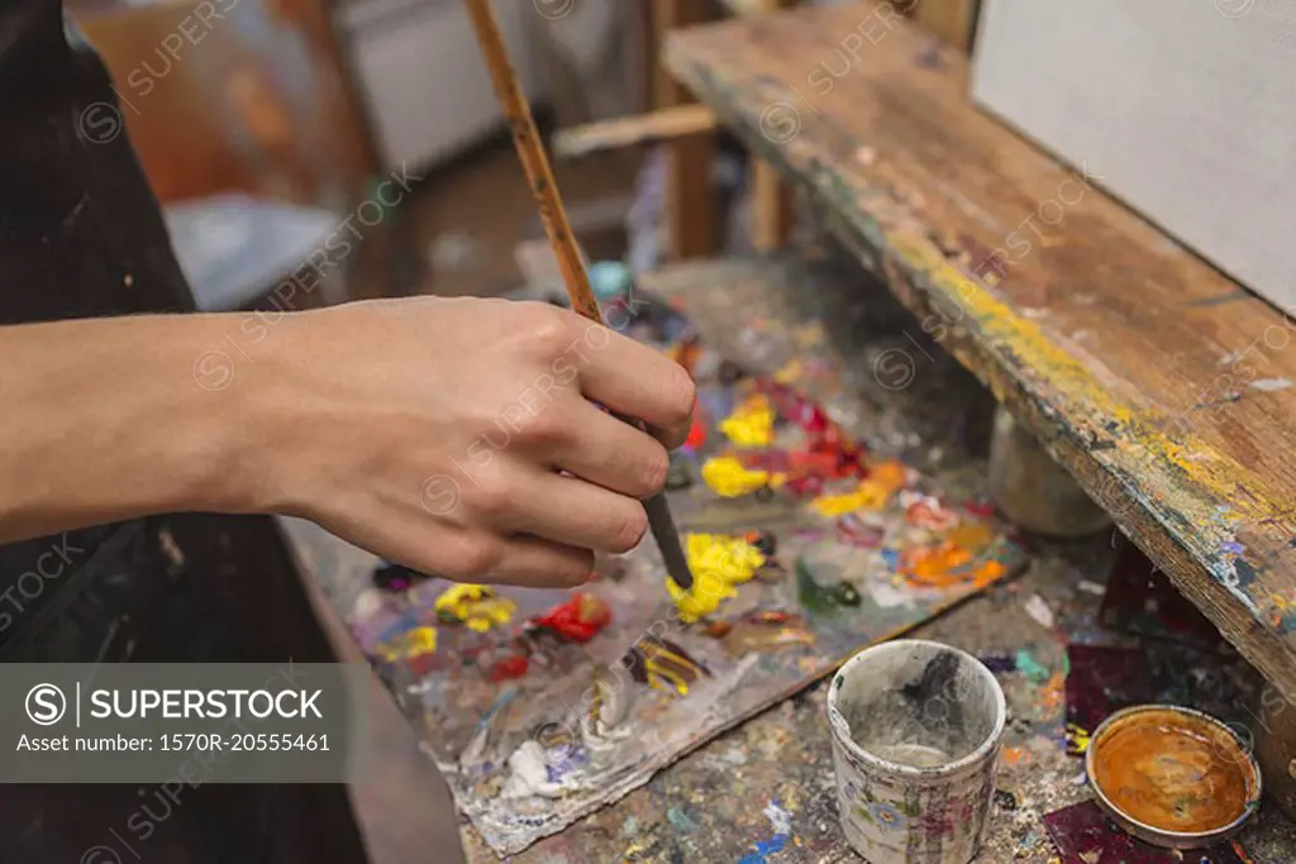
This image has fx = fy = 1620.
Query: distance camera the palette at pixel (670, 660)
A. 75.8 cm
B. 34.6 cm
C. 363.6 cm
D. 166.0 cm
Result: A.
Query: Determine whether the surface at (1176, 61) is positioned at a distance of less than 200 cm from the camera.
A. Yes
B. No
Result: A.
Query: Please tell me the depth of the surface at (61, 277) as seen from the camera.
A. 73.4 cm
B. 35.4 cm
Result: A.
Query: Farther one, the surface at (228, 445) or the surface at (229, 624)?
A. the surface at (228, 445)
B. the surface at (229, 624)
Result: B.
